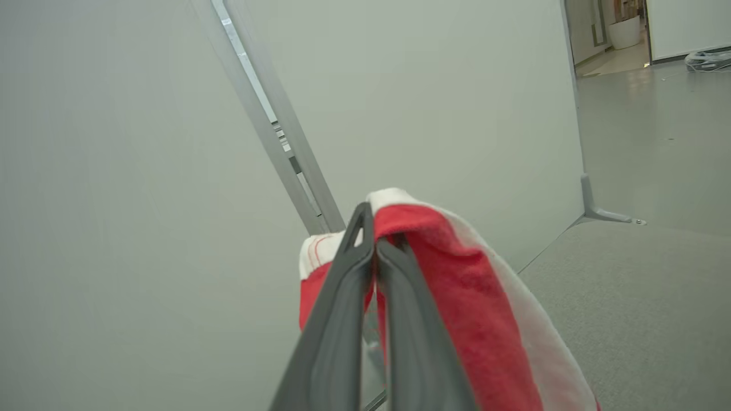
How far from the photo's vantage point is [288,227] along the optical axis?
1.894 feet

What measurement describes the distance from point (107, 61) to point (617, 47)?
499.4 cm

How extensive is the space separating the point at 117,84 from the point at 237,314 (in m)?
0.45

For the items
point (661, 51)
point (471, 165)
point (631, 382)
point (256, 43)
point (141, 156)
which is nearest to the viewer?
point (631, 382)

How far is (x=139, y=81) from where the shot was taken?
0.44 meters

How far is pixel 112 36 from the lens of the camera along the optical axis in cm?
41.3

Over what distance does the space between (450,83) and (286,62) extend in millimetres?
427

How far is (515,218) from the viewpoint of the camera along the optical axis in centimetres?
91.4

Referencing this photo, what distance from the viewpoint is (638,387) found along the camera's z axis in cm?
31.6

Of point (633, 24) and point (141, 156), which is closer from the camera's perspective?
point (141, 156)

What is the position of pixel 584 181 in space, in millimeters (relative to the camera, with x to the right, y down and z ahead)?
(839, -57, 1044)

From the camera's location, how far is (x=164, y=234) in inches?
18.74

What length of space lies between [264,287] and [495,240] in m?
0.69

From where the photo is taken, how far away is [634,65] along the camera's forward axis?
3.18 metres

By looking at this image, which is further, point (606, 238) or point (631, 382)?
point (606, 238)

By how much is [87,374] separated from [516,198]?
43.92 inches

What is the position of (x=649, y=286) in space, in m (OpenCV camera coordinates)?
(0.463, 0.147, 0.431)

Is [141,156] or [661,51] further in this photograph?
[661,51]

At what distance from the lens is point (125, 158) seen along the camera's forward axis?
1.439 feet

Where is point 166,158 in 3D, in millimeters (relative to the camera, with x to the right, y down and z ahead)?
(-339, -65, 466)

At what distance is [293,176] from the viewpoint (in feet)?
1.87

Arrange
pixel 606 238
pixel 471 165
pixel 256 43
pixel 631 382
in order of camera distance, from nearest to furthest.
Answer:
pixel 631 382 < pixel 256 43 < pixel 606 238 < pixel 471 165

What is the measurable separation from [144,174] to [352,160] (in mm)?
384
